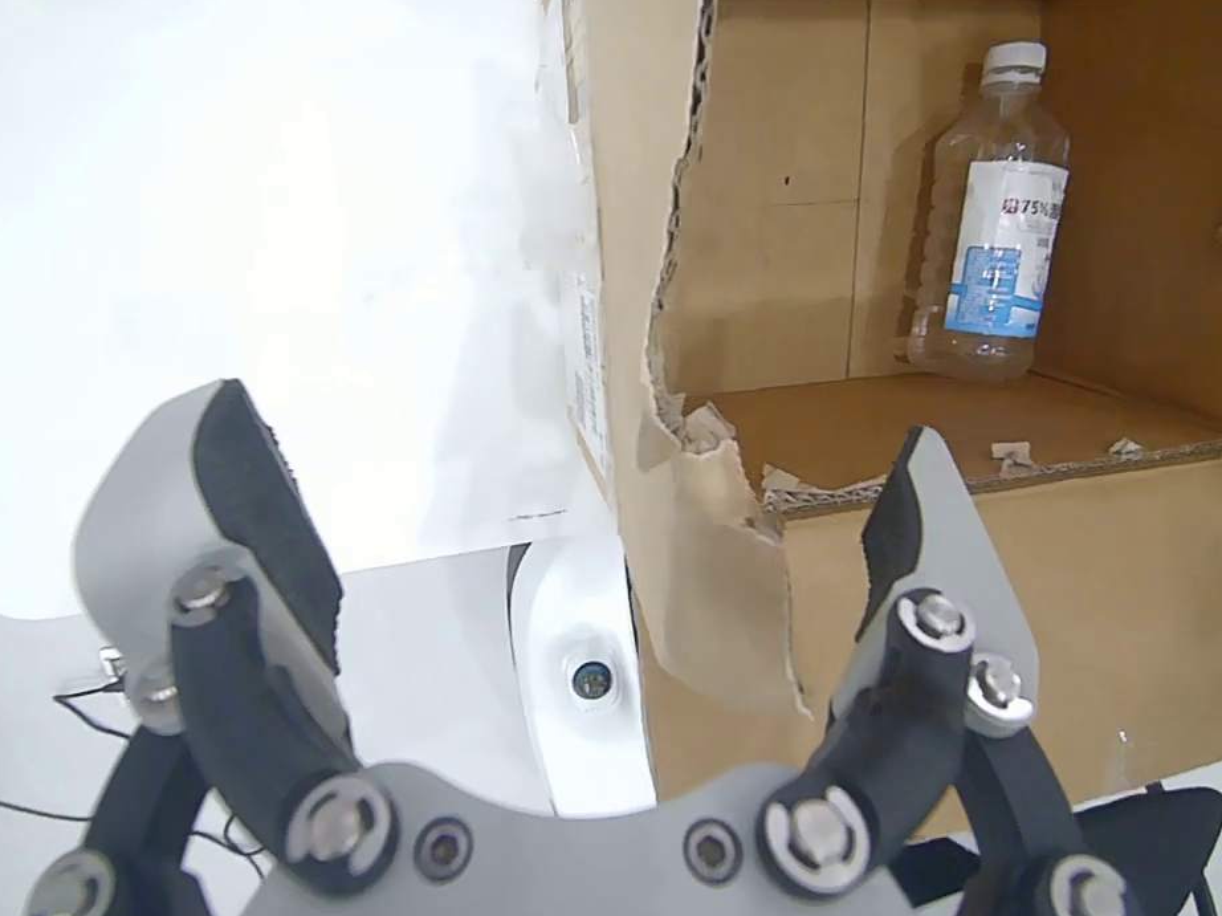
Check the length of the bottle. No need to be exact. Around 182 millimeters.
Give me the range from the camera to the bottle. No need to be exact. Around 323 millimeters.
